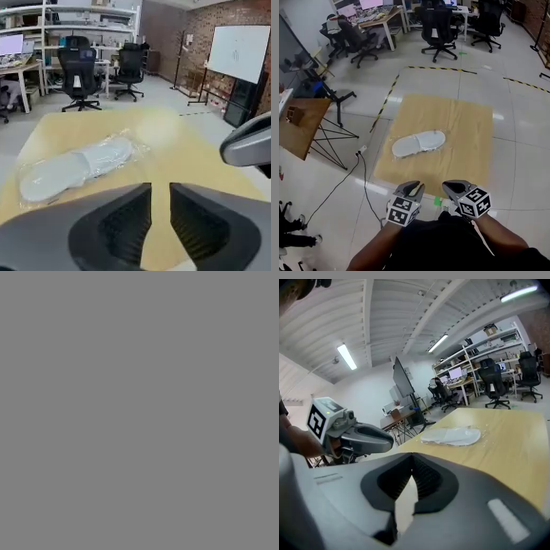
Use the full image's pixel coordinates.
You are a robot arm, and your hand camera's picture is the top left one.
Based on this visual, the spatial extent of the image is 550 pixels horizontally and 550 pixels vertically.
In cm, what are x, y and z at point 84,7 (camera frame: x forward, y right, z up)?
(214.4, -112.6, 246.3)

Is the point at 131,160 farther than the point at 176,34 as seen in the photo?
No

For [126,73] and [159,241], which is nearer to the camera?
[159,241]

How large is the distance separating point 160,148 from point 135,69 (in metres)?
2.79

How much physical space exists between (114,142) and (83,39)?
168.7 centimetres

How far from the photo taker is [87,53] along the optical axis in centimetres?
160.0

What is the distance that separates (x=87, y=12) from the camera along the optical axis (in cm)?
244.6

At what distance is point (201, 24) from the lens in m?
2.72

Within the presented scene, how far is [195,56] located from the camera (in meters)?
3.20

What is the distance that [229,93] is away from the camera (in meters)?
2.07

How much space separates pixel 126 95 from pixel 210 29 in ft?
8.45

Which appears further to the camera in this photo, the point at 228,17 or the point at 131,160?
the point at 228,17

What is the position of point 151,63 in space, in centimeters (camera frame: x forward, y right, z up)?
(526.0, 59.2, 289.6)

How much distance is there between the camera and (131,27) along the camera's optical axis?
2543 mm

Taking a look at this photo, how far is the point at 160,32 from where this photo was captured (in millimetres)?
4777

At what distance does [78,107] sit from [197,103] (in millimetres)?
2415

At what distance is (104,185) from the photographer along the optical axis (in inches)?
12.71
